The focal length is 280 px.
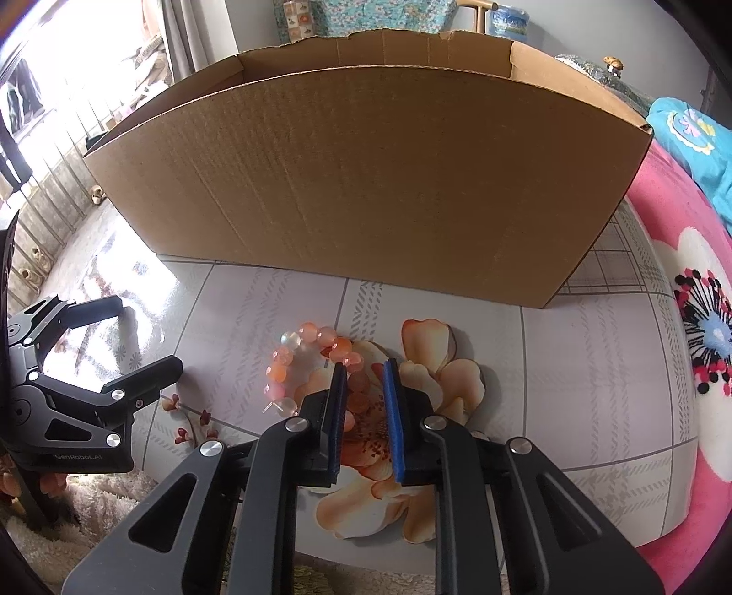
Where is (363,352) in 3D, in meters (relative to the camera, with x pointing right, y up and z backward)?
(0.000, -0.024, -0.139)

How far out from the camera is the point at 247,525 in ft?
0.14

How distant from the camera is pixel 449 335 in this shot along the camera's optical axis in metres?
0.14

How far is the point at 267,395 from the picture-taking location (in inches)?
5.16

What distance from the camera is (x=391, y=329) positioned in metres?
0.14

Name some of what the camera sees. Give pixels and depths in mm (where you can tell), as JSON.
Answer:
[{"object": "flower-printed table", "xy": [572, 366], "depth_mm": 114}, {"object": "large open cardboard box", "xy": [366, 183], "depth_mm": 96}, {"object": "pink flowered blanket", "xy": [686, 321]}]

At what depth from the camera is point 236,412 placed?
0.418 ft

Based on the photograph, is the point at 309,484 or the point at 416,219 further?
the point at 416,219

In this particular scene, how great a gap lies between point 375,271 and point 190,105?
0.12 m

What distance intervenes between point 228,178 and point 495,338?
0.15 m

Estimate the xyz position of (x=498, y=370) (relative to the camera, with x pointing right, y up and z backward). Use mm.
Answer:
(67, -33, -125)

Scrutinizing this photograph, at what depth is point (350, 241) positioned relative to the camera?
0.13m

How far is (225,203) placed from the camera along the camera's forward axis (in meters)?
0.12

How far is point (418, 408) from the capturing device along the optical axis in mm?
89

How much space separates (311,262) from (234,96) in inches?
3.89

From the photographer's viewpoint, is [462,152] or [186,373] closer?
[462,152]

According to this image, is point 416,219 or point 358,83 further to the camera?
point 416,219

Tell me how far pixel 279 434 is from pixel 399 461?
0.04 m
